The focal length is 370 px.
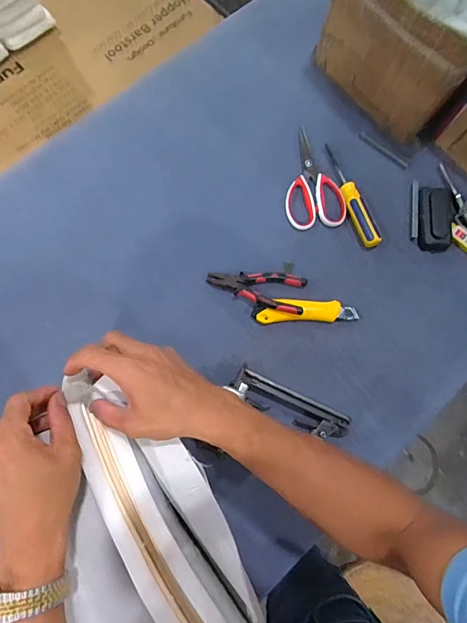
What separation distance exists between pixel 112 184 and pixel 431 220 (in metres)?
0.54

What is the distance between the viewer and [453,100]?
593 millimetres

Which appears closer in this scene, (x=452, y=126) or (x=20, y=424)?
(x=20, y=424)

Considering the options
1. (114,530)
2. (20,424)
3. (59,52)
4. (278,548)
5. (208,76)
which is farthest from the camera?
(59,52)

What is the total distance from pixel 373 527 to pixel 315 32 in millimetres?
828

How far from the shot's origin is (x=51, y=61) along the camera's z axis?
1403 millimetres

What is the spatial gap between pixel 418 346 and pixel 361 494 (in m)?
0.33

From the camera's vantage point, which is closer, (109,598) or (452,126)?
(109,598)

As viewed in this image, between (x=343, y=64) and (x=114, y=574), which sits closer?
(x=114, y=574)

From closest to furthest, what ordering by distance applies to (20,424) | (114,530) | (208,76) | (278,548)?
(20,424) < (114,530) < (278,548) < (208,76)

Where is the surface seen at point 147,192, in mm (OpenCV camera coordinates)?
(-148, -204, 636)

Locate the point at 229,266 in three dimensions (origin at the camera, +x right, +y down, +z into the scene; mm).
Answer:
(-6, -74, 605)

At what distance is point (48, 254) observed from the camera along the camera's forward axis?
1.993 feet

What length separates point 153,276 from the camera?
611 mm

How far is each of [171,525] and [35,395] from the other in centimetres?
17.6

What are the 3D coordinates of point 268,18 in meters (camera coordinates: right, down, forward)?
(0.068, -0.565, 0.715)

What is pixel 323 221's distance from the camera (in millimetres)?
624

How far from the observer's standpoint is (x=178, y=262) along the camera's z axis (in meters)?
0.61

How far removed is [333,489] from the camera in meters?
0.33

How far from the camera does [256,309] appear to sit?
1.915ft

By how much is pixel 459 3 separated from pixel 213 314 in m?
0.57

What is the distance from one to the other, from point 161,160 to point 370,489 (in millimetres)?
585

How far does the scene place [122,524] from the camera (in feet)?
1.11
